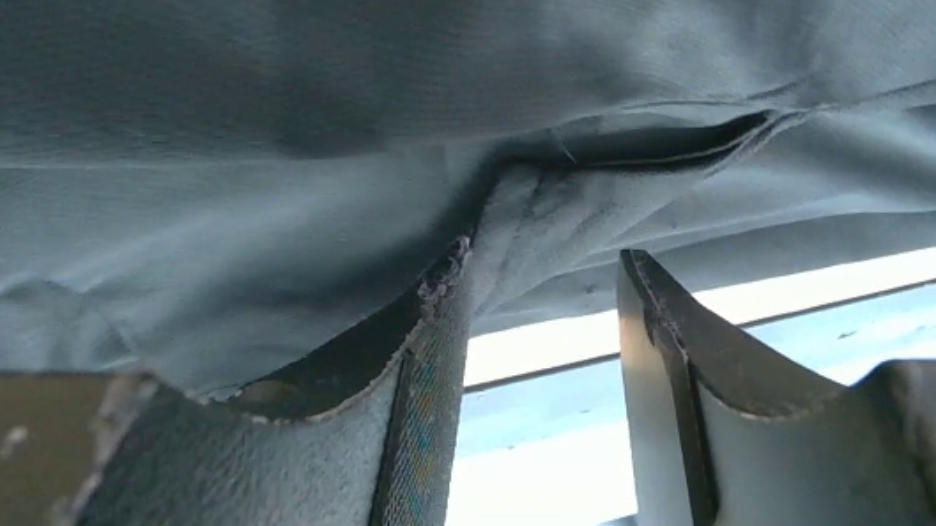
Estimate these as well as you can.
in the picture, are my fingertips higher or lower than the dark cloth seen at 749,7 Lower.
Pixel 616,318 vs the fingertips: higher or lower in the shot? Lower.
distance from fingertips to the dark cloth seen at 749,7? 6.4 centimetres.
